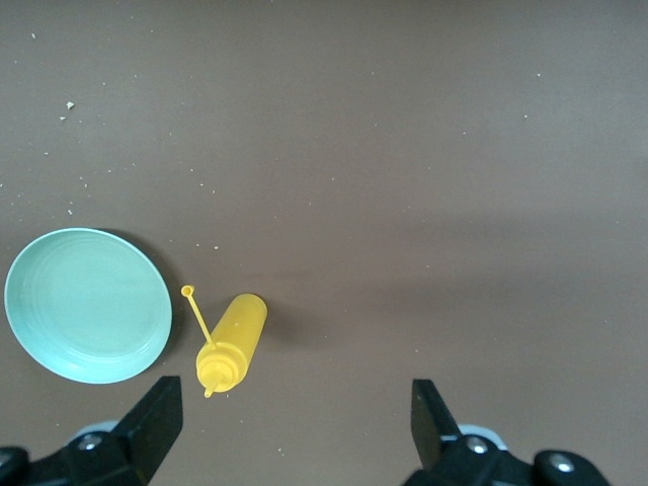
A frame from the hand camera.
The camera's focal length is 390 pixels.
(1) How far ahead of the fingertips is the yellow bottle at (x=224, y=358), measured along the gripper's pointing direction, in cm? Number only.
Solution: 17.8
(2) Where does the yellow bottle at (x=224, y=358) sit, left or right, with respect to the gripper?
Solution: left
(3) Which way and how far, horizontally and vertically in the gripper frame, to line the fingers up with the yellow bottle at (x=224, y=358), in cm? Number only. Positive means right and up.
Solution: [-7.8, -6.3]
